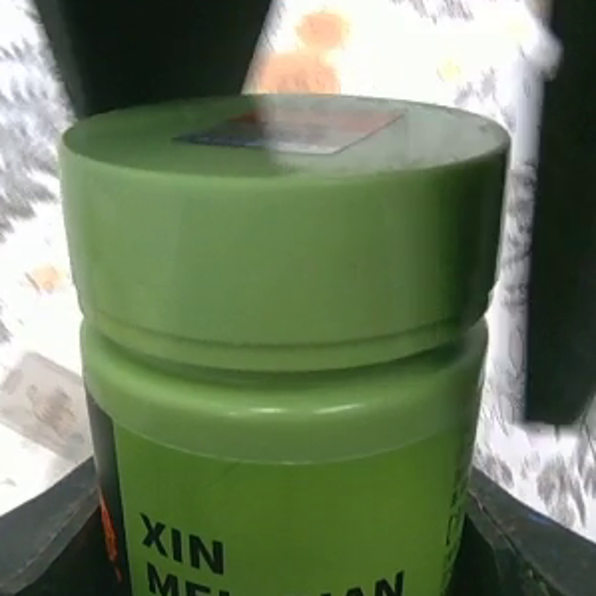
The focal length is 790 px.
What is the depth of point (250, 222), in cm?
6.8
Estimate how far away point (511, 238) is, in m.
0.35
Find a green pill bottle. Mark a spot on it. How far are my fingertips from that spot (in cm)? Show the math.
Where the fingertips would meet: at (286, 454), depth ~ 14.9 cm
Green pill bottle: at (284, 254), depth ~ 6.9 cm
Forward = object depth - fingertip depth = 6.9 - 14.9 = -8.0 cm
Right of the fingertips ~ 0.1 cm
Down from the fingertips ~ -2.7 cm
Straight-line distance = sqrt(forward**2 + right**2 + down**2) = sqrt((-8.0)**2 + 0.1**2 + (-2.7)**2) = 8.4 cm
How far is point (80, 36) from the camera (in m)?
0.10
